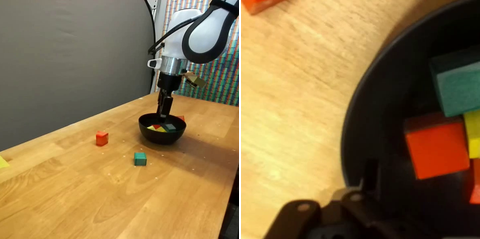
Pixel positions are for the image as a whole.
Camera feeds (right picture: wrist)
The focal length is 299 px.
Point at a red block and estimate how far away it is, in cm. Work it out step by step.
Pixel: (438, 148)
Edges: (431, 114), (444, 174)
Span in pixels = sqrt((444 - 431)**2 + (174 - 114)**2) = 61 px
Physical span ~ 4.2 cm
Depth = focal length * physical span / span in pixels = 299 * 4.2 / 61 = 20.6 cm
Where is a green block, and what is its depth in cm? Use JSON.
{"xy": [476, 85], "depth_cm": 16.2}
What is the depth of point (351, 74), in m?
0.204
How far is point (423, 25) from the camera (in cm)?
13.6
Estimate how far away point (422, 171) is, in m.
0.202
